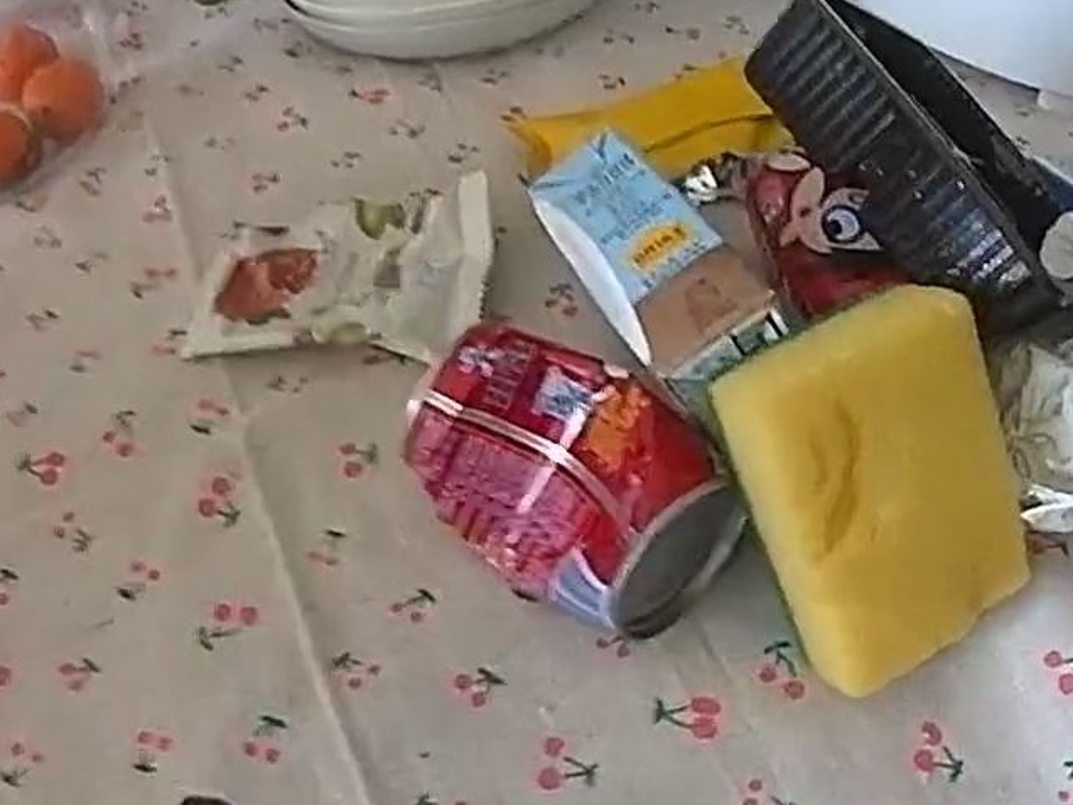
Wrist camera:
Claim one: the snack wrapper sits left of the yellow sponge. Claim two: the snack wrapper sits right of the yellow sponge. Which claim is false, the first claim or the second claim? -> the second claim
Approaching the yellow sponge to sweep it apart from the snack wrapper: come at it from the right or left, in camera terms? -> left
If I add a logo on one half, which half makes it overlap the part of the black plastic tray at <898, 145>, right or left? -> right
